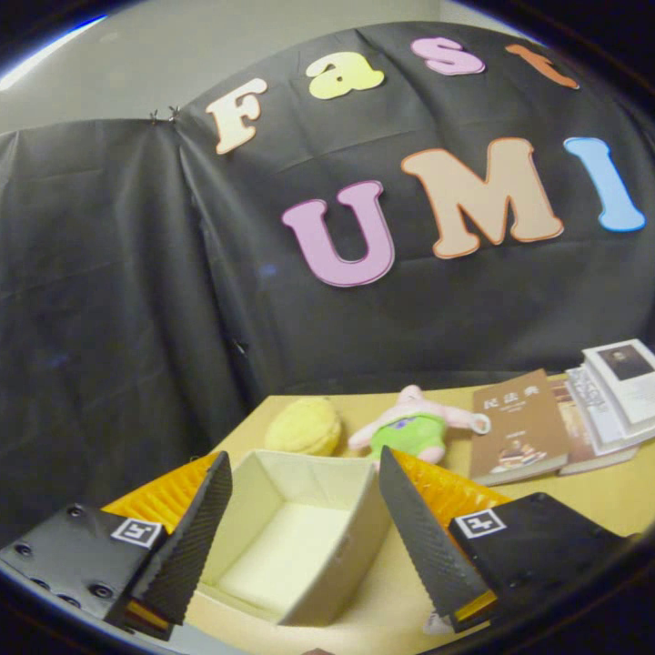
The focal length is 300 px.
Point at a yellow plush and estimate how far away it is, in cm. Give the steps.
Pixel: (305, 426)
Opposite edges: (271, 422), (343, 428)
Size in pixels = √((343 - 271)² + (428 - 422)²) = 72 px
True size ≈ 14.4 cm
Depth = focal length × true size / size in pixels = 300 × 14.4 / 72 = 60.0 cm
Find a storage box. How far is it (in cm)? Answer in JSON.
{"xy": [290, 538], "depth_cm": 36.3}
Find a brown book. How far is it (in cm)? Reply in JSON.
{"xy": [520, 426], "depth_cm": 38.7}
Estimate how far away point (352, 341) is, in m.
0.906
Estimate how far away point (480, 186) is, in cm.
54.7
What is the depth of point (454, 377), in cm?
77.3
